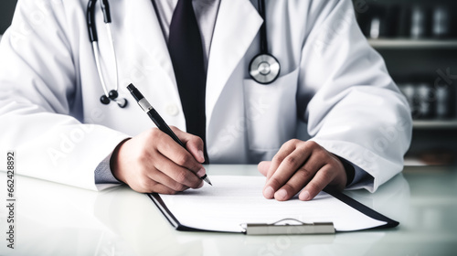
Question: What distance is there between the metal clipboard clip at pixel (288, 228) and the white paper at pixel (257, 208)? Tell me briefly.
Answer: Around 8.2 cm.

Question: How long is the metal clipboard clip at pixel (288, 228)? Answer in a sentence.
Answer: I'd put the metal clipboard clip at pixel (288, 228) at 9.2 cm.

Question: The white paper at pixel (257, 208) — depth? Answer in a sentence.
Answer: It's about 72.2 cm away.

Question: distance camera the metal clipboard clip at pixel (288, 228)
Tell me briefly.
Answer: 64.5 cm.

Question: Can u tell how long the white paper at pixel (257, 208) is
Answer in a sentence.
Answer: I'd put the white paper at pixel (257, 208) at 25.8 cm.

